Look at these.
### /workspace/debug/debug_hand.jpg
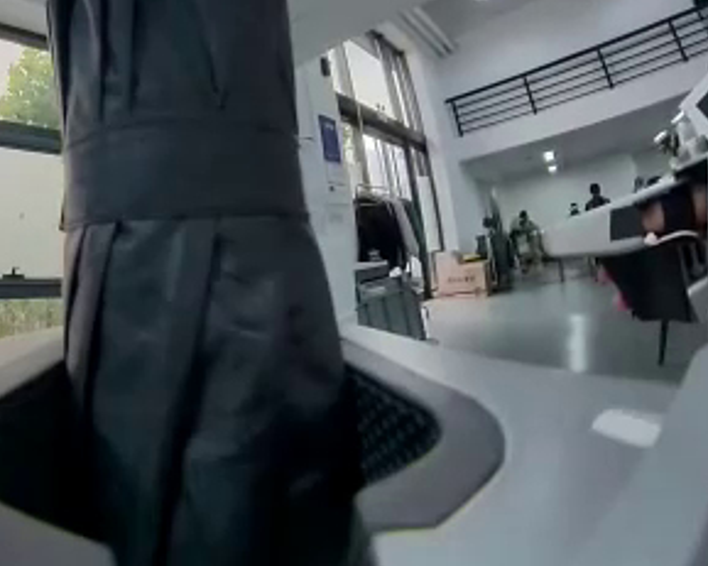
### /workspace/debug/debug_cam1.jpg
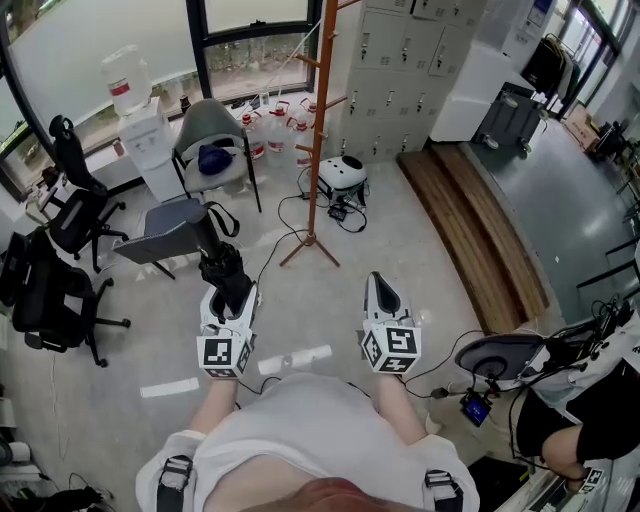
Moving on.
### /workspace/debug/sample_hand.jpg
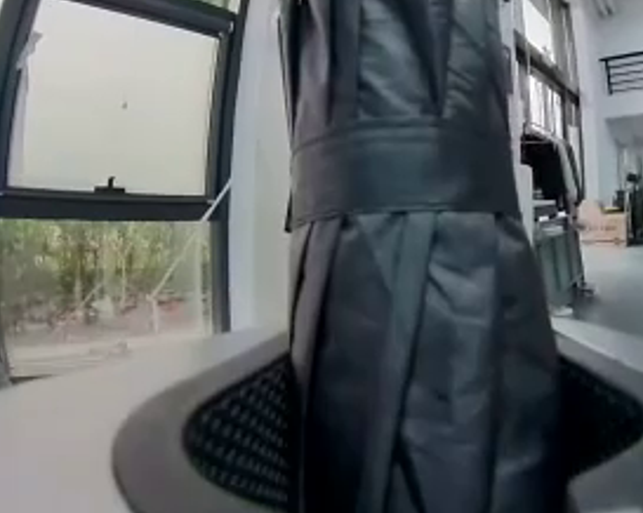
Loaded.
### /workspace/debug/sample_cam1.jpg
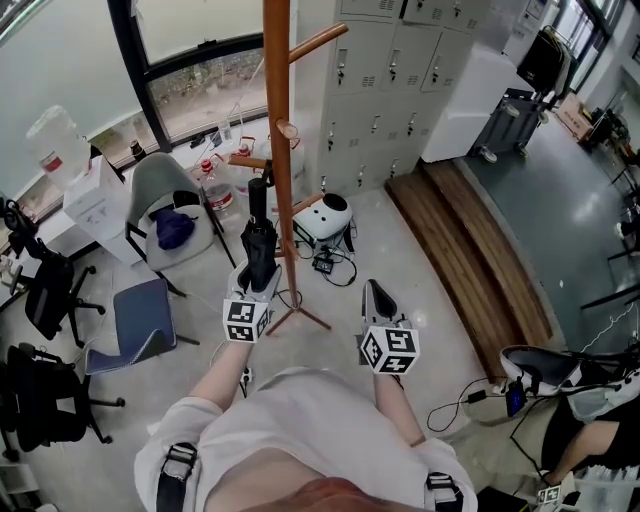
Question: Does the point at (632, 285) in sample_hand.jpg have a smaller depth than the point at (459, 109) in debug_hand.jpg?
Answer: Yes.

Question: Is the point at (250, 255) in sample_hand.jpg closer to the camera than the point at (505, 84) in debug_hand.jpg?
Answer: Yes.

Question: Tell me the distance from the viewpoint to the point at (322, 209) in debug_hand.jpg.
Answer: Roughly 3.06 meters.

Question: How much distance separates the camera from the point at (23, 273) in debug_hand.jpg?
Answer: Roughly 1.40 meters.

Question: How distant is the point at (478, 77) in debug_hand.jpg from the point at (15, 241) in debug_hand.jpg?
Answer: Roughly 8.32 meters.

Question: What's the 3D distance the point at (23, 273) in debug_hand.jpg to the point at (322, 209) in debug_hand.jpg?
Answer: Roughly 2.25 meters.

